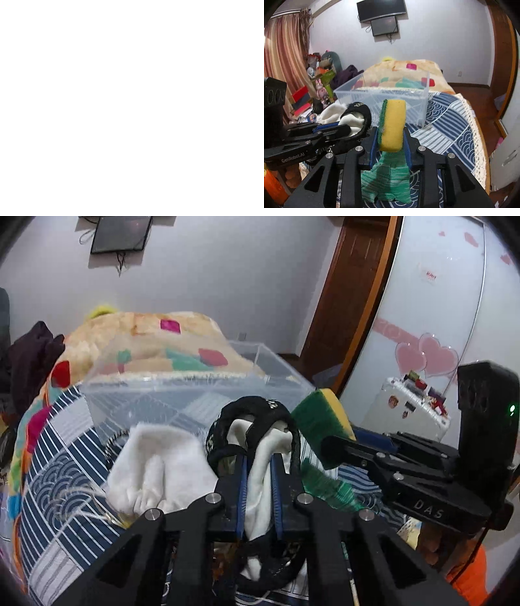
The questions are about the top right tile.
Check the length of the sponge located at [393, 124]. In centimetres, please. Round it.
Around 6 centimetres long.
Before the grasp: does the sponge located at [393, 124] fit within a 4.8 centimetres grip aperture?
yep
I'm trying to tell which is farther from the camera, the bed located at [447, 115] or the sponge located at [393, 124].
Looks like the bed.
